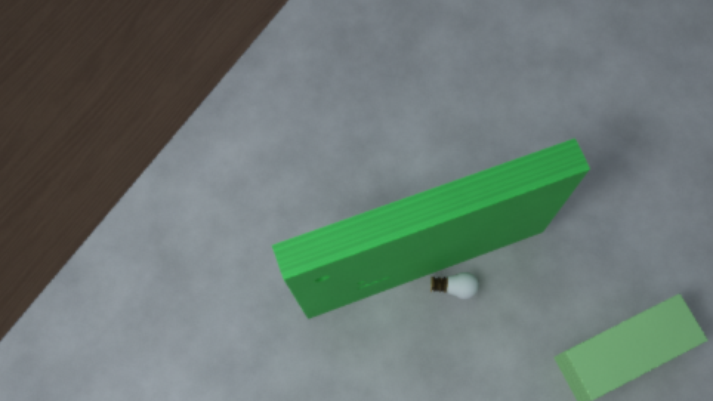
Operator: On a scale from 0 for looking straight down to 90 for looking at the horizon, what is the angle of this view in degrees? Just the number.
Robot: 20
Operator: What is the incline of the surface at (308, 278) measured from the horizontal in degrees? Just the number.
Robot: 90
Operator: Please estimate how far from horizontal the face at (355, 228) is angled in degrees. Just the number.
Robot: 0
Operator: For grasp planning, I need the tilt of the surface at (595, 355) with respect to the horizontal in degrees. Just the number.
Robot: 0
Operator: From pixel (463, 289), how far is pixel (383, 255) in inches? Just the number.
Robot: 5
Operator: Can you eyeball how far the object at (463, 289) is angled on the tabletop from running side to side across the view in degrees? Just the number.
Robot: 4
